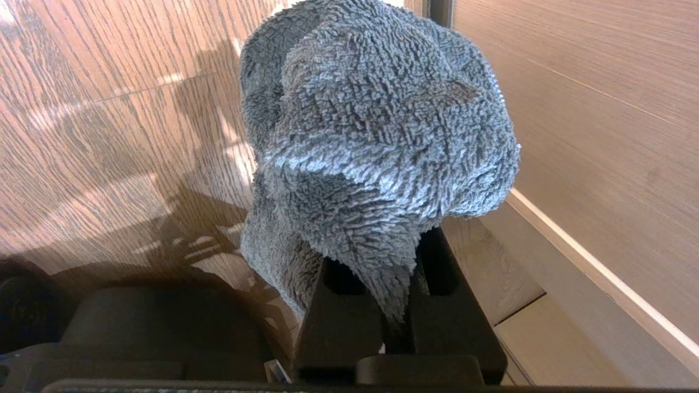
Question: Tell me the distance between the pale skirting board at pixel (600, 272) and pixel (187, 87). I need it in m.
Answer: 0.430

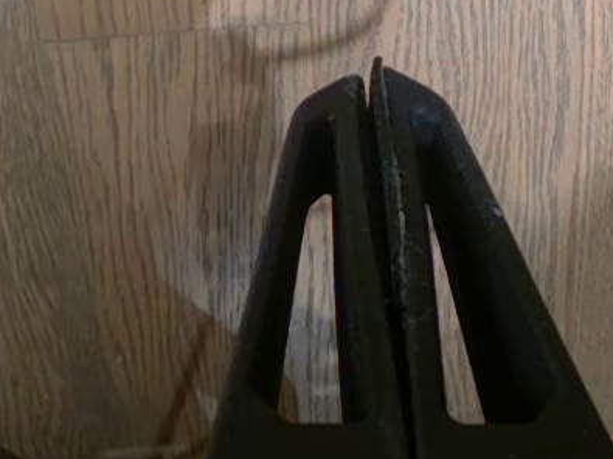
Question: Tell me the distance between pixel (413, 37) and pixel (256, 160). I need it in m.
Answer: 0.097

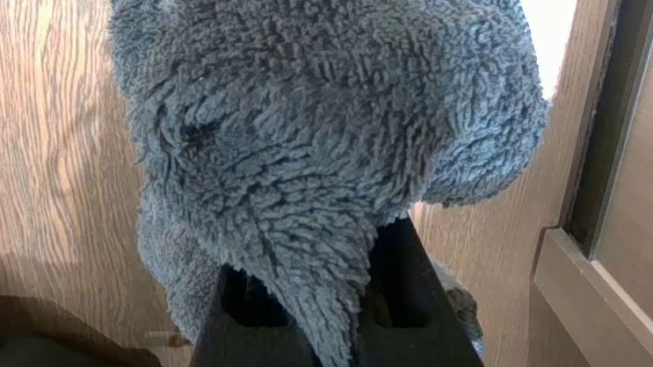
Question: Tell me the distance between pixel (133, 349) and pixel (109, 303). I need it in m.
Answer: 0.060

